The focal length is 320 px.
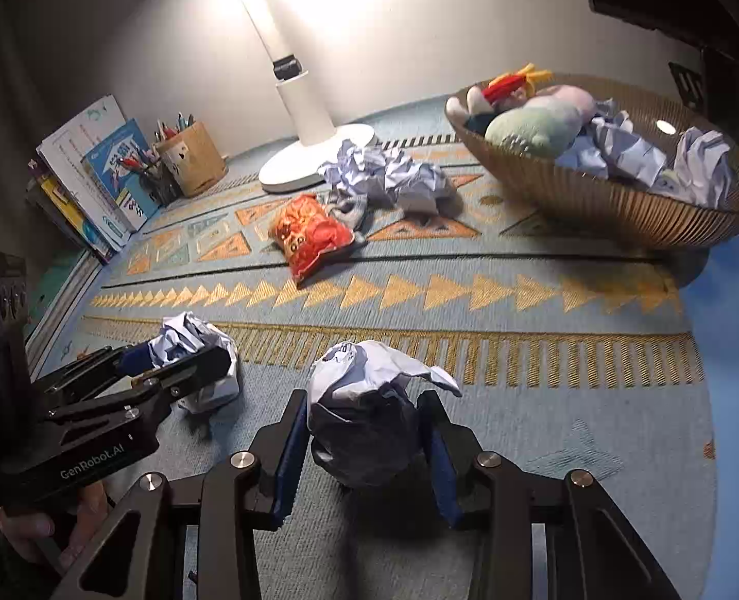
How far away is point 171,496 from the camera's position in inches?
2.29

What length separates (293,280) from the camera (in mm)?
230

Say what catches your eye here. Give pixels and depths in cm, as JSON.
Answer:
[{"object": "patterned rug", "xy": [512, 324], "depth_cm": 15.4}]

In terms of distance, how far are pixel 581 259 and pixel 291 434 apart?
0.186 m

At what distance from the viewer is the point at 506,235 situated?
19.7 centimetres

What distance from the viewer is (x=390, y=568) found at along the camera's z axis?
0.094m

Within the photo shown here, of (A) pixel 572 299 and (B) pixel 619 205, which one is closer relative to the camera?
(B) pixel 619 205

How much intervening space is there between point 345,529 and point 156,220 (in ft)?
1.981

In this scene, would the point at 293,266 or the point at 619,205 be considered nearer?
the point at 619,205

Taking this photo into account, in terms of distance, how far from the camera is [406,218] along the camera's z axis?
0.240 meters

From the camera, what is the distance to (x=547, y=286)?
0.531 ft

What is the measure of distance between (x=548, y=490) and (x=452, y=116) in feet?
0.707

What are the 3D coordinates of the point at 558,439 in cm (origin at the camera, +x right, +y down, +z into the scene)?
(8.2, 5.8, 10.9)

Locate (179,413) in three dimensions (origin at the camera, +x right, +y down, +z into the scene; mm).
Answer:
(-129, 76, 179)

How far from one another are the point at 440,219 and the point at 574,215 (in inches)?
4.15

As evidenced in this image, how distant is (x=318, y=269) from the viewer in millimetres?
229

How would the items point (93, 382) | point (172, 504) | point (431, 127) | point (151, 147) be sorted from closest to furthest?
point (172, 504), point (93, 382), point (431, 127), point (151, 147)

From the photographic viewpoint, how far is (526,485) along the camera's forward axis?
6.2 cm
